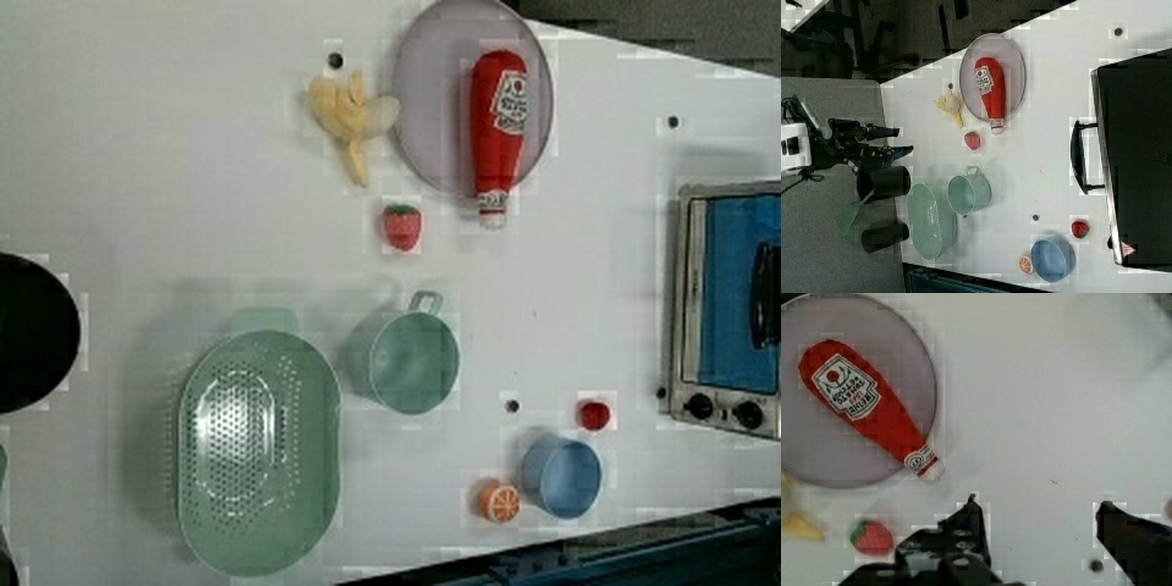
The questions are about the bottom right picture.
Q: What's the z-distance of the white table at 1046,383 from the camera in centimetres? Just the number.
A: 58.3
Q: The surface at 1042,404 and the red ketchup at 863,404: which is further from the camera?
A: surface at 1042,404
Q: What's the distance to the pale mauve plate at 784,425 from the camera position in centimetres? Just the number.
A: 54.6
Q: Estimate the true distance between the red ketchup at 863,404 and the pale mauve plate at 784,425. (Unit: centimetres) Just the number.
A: 12.2
